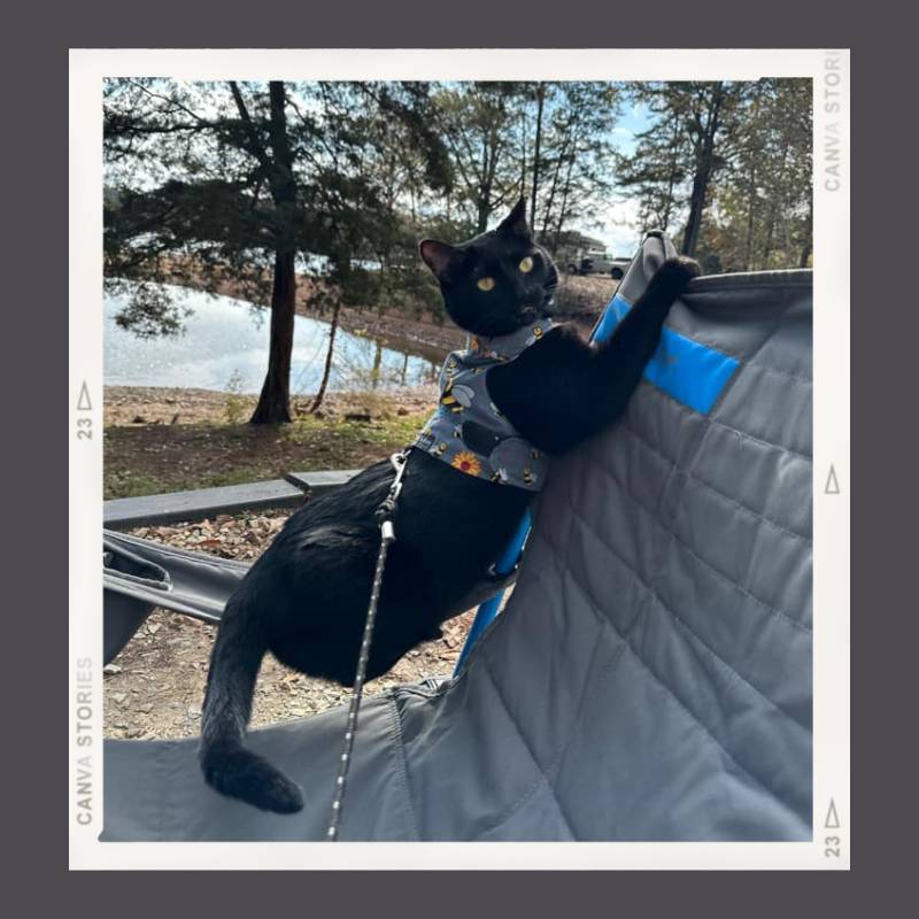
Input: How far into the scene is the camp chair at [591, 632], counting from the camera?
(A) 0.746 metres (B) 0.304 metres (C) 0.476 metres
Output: A
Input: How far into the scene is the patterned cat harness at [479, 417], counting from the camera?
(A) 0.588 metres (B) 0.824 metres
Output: B
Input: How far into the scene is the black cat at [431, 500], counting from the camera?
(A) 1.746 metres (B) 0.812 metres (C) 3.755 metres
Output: B
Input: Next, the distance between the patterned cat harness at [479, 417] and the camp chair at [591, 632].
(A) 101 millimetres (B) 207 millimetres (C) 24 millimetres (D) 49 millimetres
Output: B
